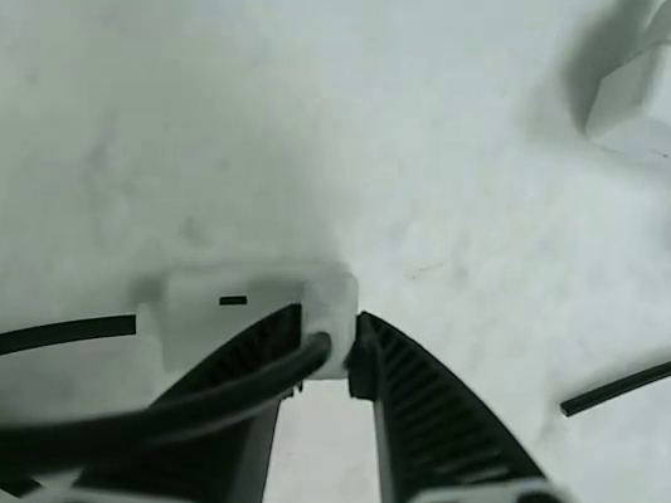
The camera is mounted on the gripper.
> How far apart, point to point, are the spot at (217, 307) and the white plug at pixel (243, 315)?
0.8 centimetres
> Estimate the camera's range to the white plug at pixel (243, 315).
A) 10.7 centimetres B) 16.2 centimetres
B)
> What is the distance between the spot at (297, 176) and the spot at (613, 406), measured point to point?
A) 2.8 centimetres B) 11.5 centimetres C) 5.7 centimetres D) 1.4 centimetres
B)
